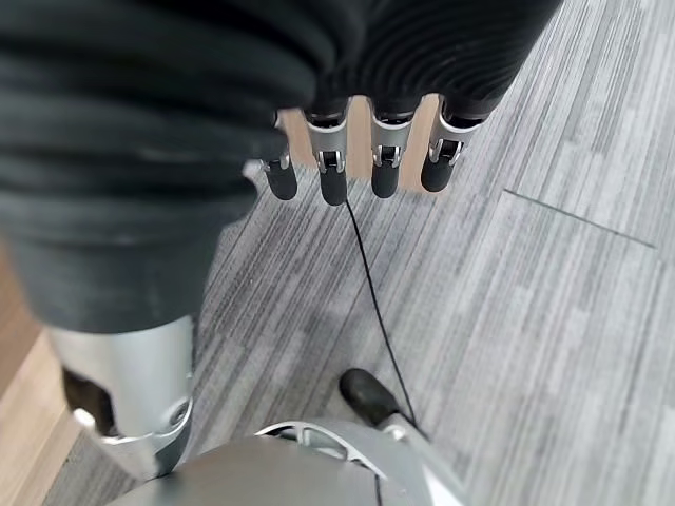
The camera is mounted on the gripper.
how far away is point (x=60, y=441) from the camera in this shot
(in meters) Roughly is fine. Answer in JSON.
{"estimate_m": 0.54}
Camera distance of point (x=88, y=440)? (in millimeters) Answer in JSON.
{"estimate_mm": 573}
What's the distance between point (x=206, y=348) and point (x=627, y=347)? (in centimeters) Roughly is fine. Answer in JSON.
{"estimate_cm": 74}
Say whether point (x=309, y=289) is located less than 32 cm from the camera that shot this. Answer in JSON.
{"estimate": false}
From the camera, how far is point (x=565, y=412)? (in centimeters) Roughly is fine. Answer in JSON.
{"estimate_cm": 56}
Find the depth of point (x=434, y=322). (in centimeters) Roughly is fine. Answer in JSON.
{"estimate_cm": 60}
